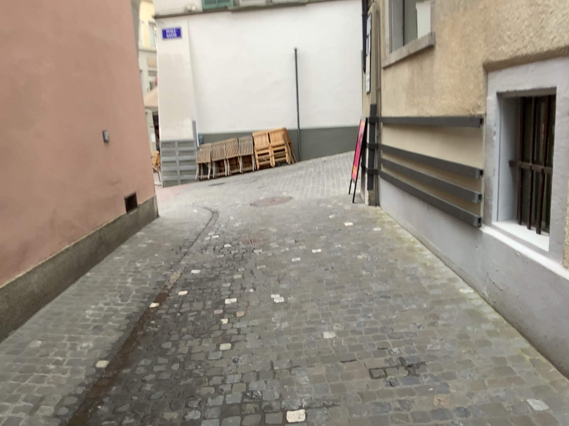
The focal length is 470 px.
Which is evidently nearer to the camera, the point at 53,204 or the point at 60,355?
the point at 60,355

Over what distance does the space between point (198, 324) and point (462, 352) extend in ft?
6.30

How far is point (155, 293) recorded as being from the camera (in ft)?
14.4

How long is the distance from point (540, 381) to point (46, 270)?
368 cm

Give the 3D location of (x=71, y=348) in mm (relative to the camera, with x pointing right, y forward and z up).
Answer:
(-1485, 3352, -964)

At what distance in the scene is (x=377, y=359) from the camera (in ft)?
9.48

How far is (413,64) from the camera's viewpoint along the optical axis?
4.78m

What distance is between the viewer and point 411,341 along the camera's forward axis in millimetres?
3066

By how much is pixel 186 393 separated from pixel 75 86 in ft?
11.2

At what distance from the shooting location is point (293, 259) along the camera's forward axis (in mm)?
4781

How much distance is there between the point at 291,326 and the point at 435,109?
2301mm

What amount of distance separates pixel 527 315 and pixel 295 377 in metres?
1.41

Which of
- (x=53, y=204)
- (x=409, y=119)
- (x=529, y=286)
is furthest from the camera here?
(x=409, y=119)

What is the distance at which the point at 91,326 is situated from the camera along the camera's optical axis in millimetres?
3766

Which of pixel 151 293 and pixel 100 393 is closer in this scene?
pixel 100 393

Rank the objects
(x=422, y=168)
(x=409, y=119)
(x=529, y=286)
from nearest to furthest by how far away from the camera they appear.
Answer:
1. (x=529, y=286)
2. (x=422, y=168)
3. (x=409, y=119)

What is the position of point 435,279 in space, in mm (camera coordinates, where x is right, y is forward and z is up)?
(1325, 3998, -565)

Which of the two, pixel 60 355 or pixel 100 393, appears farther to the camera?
pixel 60 355

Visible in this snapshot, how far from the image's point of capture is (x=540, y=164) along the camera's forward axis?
123 inches

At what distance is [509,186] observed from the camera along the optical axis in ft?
10.5

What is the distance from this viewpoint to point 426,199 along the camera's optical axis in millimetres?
4508

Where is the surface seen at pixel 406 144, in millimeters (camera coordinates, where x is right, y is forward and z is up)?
(1348, 4992, 733)

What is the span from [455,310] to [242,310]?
5.31ft
